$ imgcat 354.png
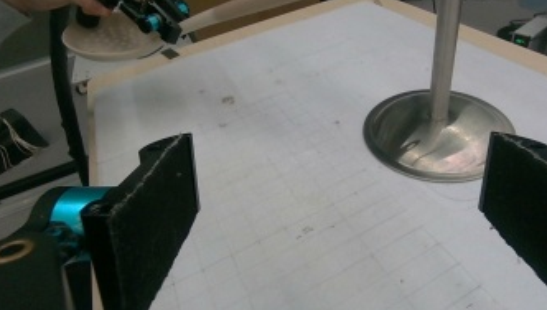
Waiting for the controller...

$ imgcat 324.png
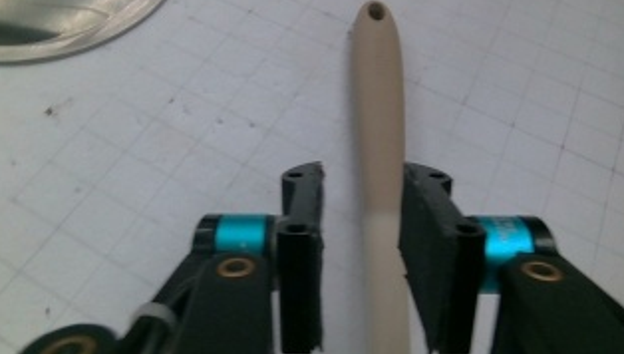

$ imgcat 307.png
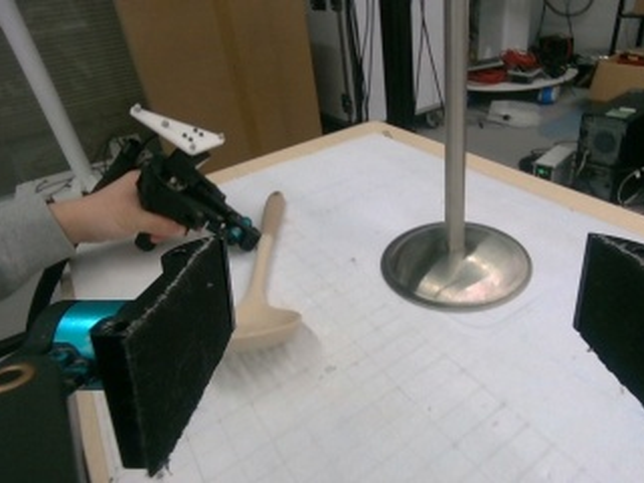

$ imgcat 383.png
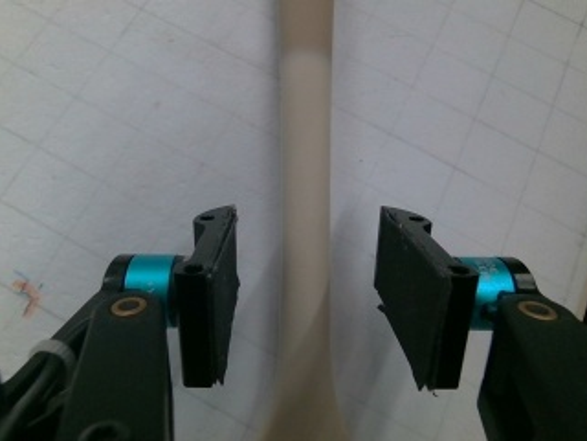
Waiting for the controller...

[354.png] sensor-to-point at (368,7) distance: 63.3 cm.
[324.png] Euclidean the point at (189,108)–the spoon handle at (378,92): 8.5 cm.
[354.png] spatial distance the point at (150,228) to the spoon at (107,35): 40.3 cm.
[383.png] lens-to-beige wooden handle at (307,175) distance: 11.2 cm.
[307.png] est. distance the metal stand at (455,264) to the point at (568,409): 16.8 cm.
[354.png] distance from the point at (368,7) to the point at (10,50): 290.7 cm.
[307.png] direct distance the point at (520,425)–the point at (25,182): 314.6 cm.
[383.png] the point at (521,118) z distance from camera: 14.3 cm.
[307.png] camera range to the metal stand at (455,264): 41.7 cm.
